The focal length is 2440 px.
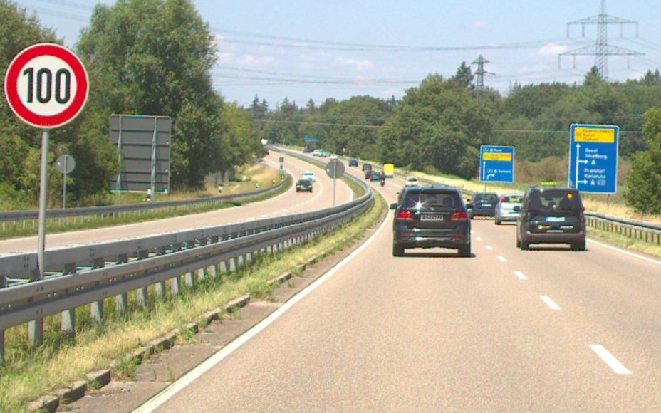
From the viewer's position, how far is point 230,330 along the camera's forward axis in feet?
88.3

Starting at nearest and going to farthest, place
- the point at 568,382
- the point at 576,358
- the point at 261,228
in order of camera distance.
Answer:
the point at 568,382 → the point at 576,358 → the point at 261,228

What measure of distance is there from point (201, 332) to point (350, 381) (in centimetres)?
532

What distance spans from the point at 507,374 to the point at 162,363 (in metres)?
3.14

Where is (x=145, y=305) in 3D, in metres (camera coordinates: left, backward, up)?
(2.04, -27.07, -1.09)

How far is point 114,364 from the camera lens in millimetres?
19749

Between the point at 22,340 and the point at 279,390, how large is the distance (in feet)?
8.42

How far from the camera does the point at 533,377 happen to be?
20.2m

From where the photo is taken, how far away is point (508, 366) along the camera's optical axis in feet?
71.1

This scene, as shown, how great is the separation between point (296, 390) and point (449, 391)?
1187mm

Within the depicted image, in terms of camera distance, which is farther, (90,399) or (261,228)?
(261,228)

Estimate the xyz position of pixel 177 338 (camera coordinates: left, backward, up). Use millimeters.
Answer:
(1459, -23493, -1259)

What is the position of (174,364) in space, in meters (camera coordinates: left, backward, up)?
(1.39, -21.81, -1.40)

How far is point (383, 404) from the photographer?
57.9ft

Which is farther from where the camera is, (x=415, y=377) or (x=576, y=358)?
(x=576, y=358)

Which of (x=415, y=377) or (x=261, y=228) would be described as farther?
(x=261, y=228)

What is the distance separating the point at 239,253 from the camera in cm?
3758

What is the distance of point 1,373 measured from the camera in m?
18.1

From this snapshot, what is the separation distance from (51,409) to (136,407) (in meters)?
2.36

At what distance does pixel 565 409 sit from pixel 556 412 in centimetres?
38

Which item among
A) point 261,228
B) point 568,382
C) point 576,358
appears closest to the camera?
point 568,382

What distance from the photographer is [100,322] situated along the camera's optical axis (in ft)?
81.2

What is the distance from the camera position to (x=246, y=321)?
28.6 metres
